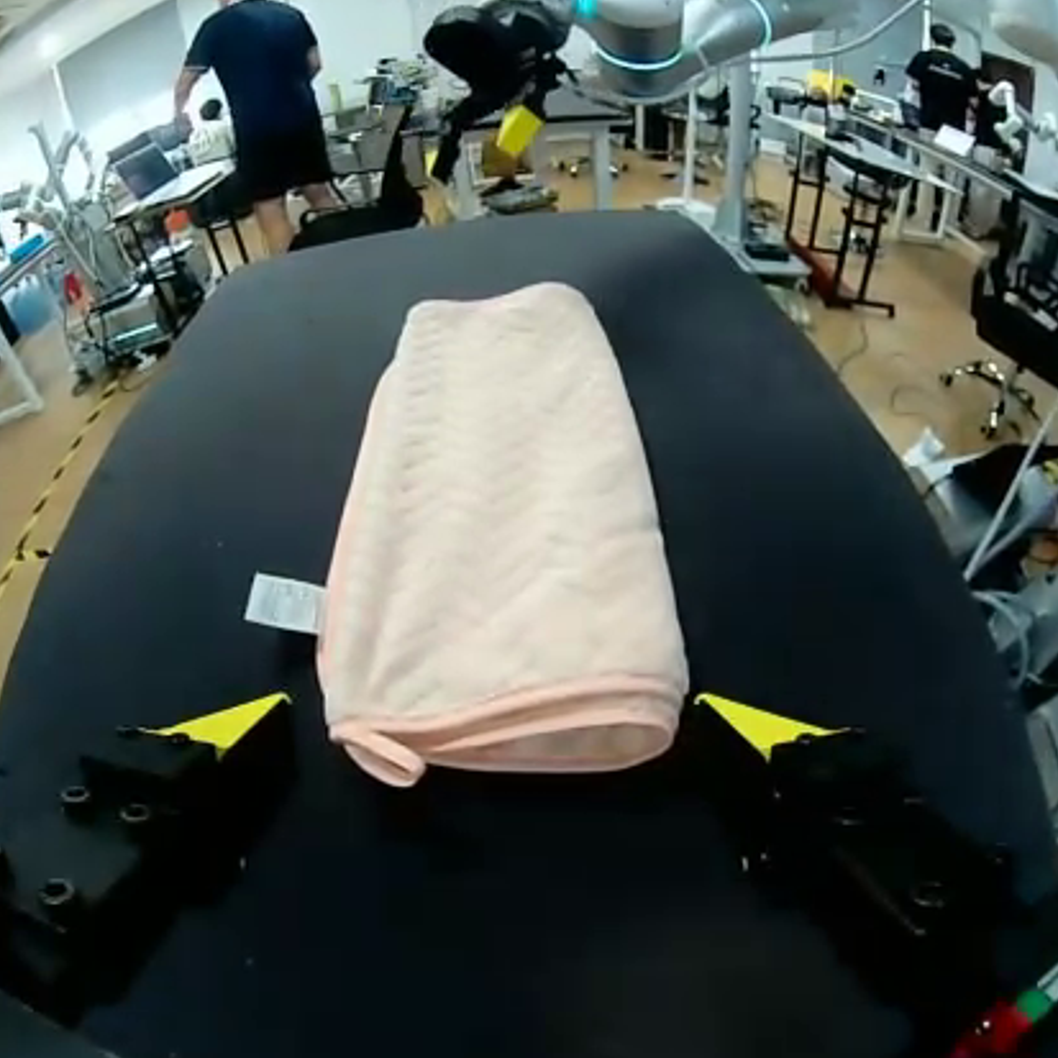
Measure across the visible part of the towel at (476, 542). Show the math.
Real size ~ 16.3 cm
Edge pixels: (332, 565), (656, 514)
Size in pixels = sqrt((656 - 332)**2 + (565 - 514)**2) = 328 px
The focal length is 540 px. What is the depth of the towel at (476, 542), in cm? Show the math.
Depth = focal length * real size / size in pixels = 540 * 16.3 / 328 = 26.8 cm
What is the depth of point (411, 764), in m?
0.19
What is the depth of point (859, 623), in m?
0.24
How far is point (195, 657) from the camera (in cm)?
27.2
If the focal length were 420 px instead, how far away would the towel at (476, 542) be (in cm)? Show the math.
Depth = focal length * real size / size in pixels = 420 * 16.3 / 328 = 20.9 cm
